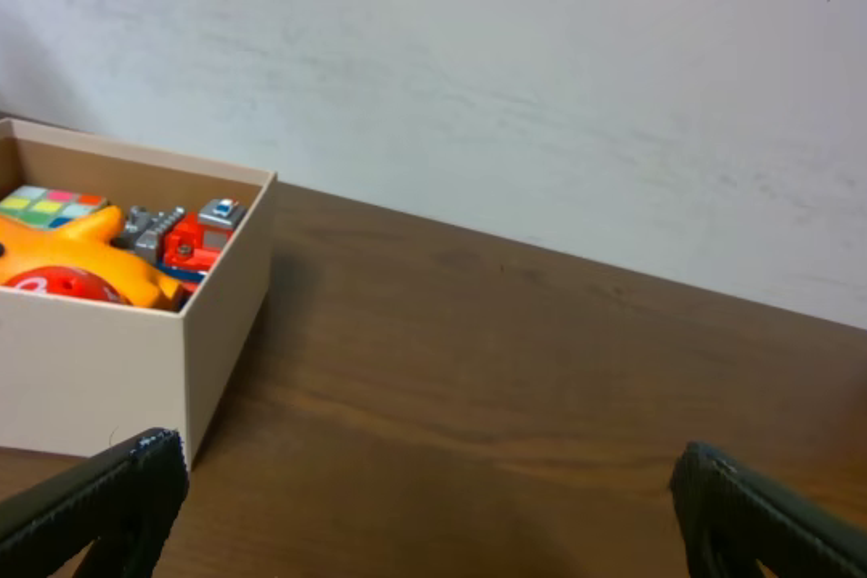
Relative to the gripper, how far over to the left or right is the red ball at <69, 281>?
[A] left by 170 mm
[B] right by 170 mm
[A]
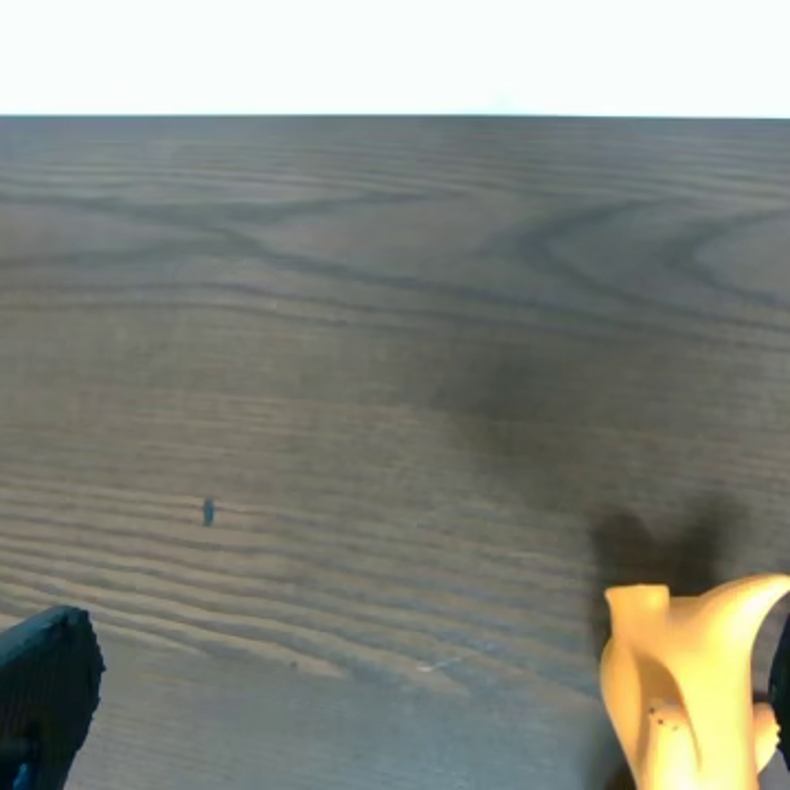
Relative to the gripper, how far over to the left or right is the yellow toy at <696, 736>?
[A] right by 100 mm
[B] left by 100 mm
[A]
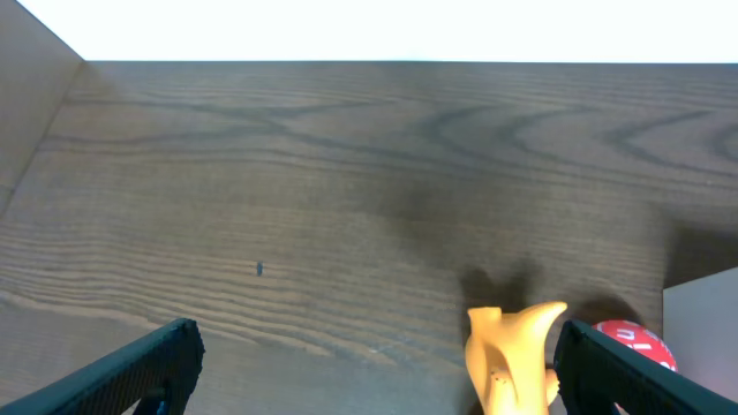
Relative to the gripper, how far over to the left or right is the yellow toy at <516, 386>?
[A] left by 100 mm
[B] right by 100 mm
[B]
